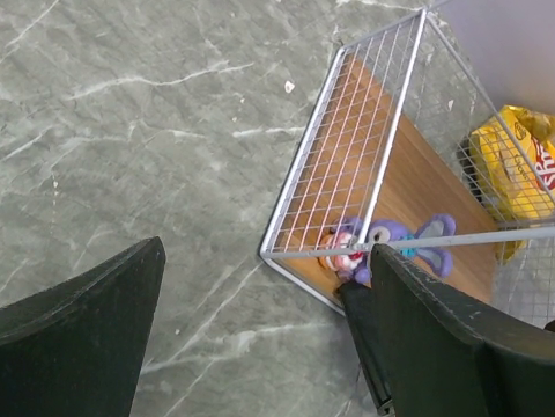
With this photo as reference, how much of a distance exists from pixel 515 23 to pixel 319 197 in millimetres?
365

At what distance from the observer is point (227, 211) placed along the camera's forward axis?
0.937ft

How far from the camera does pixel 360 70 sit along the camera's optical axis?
0.38 m

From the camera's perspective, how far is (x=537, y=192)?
545 millimetres

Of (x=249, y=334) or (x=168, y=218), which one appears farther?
(x=249, y=334)

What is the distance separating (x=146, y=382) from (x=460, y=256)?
1.091 feet

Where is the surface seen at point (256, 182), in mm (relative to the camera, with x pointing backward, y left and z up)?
(-304, 14, 18)

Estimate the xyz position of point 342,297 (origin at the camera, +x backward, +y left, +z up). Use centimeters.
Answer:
(-30.9, -4.5, -6.0)

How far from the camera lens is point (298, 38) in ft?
1.14

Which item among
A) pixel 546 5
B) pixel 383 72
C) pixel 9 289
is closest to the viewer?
pixel 9 289

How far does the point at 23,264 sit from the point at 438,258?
0.23 meters

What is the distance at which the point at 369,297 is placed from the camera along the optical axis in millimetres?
305

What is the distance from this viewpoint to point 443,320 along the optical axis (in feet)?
0.28

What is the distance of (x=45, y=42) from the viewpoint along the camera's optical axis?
22.4 centimetres

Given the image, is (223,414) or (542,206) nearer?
(223,414)

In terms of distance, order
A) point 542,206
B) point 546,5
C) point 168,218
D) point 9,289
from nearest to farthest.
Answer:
point 9,289 < point 168,218 < point 546,5 < point 542,206

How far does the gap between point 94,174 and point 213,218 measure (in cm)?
7.5

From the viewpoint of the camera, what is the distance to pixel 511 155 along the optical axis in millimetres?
505

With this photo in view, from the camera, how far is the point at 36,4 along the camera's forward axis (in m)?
0.22

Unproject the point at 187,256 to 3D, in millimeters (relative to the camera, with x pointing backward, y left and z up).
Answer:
(-264, 52, -28)

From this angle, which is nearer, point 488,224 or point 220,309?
point 220,309

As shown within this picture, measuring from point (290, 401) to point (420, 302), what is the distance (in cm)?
23.5
